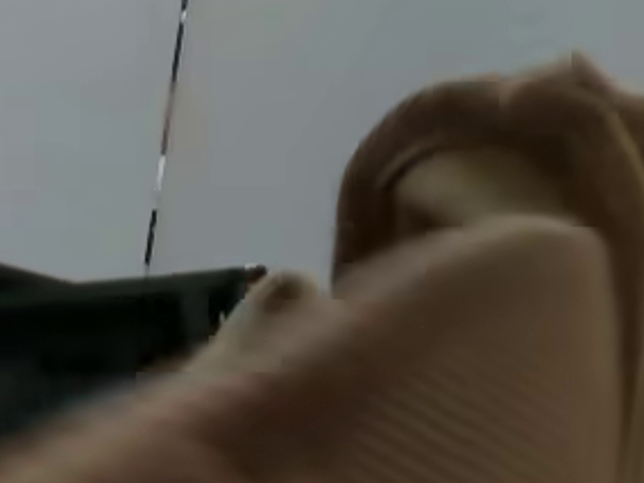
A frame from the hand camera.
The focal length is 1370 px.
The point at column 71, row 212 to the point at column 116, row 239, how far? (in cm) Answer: 3.5 cm
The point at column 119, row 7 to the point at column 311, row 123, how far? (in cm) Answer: 15.8 cm
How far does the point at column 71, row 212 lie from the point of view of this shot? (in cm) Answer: 85.7 cm
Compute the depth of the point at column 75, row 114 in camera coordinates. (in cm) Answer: 85.7 cm
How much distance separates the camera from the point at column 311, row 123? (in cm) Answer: 80.3 cm
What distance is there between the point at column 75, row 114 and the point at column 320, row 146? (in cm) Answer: 16.2 cm
